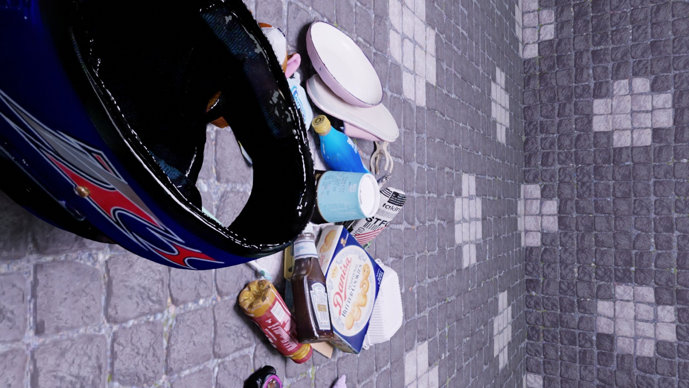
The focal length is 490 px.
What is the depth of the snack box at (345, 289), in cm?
93.8
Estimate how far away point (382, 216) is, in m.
0.93
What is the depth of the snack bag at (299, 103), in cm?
81.2
